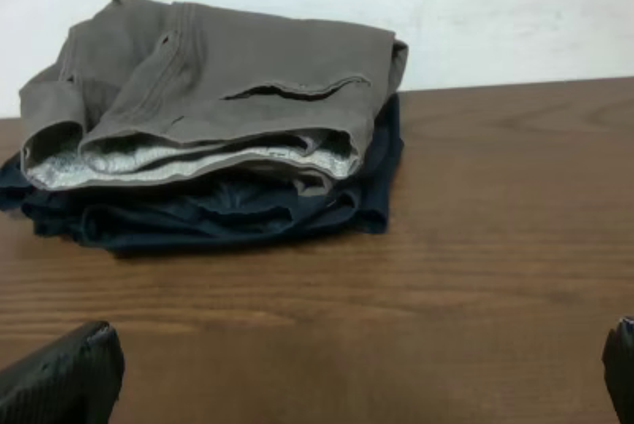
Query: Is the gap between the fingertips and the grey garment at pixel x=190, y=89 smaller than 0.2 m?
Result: no
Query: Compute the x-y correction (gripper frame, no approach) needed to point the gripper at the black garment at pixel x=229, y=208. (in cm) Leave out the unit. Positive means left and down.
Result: 9.3, 10.9
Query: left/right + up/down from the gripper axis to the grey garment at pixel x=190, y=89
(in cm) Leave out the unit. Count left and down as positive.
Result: 14.4, 5.9
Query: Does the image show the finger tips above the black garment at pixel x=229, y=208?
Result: no
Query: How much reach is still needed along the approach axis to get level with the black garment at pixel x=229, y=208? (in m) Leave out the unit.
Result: 0.230
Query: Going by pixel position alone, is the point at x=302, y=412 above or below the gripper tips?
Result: below
